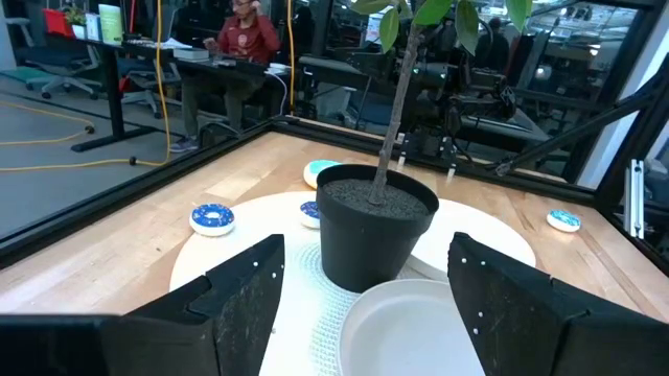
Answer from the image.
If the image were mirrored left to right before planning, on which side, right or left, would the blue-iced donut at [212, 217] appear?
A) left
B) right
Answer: B
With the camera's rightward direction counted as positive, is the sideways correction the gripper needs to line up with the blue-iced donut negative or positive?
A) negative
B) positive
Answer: A
